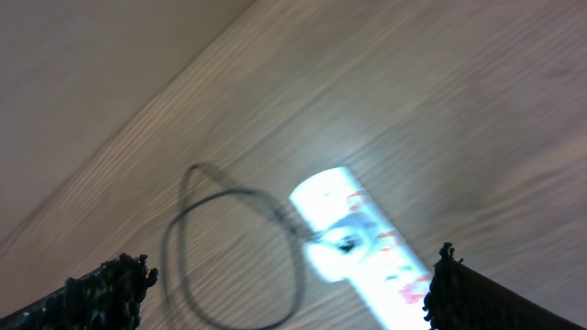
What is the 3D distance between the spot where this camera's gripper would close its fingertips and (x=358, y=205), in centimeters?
24.5

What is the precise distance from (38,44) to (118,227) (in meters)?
0.274

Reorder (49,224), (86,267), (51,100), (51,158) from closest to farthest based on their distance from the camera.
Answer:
(51,100) < (51,158) < (86,267) < (49,224)

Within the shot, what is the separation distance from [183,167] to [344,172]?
236 millimetres

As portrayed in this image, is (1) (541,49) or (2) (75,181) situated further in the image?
(2) (75,181)

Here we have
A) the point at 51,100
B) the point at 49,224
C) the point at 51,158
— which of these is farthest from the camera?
the point at 49,224

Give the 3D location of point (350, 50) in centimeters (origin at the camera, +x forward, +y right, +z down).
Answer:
(36.9, 7.5, -14.0)

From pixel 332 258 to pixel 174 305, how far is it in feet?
0.855

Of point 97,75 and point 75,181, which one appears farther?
point 75,181

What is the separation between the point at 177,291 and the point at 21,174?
11.61 inches

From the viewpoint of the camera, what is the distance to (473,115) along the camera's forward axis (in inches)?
12.55

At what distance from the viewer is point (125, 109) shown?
1.478 feet

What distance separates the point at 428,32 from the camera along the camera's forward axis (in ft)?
1.120

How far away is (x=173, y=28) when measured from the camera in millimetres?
384

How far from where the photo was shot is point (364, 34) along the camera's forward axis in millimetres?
365

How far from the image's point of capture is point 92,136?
45.6cm

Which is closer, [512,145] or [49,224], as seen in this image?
[512,145]

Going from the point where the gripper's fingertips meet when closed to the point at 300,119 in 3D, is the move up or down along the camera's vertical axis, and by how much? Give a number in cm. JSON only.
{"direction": "up", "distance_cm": 9.1}

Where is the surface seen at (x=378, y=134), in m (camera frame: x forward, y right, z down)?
(0.350, 0.103, -0.035)

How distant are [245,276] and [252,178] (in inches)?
5.06

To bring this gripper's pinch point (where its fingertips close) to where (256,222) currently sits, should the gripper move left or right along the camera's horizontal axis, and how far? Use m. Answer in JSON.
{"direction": "left", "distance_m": 0.045}

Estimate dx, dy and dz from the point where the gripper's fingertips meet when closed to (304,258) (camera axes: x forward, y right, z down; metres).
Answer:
(0.270, 0.016, 0.082)

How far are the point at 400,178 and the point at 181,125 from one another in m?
0.315

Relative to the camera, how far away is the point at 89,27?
32.2 cm

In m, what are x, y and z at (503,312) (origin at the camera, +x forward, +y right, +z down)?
(0.065, 0.047, 0.033)

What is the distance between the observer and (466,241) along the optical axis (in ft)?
1.020

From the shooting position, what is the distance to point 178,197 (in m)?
0.432
